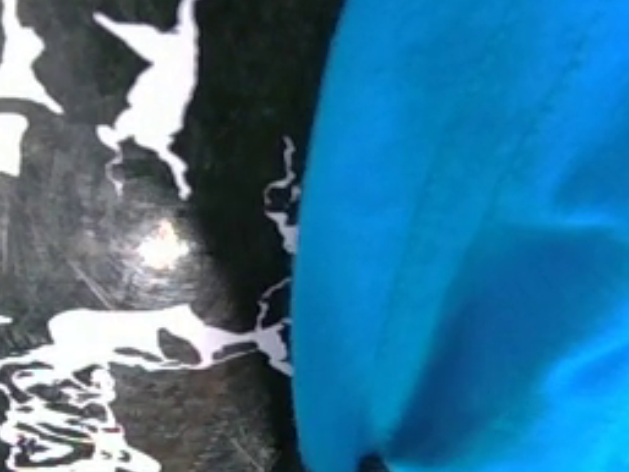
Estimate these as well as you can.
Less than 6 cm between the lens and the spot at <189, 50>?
No.
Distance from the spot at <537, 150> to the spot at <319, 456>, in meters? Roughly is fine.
0.06 m.
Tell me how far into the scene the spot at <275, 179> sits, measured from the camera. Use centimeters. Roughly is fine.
10 cm.
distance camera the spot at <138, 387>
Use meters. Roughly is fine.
0.13 m.
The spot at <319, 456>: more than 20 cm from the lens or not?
No.
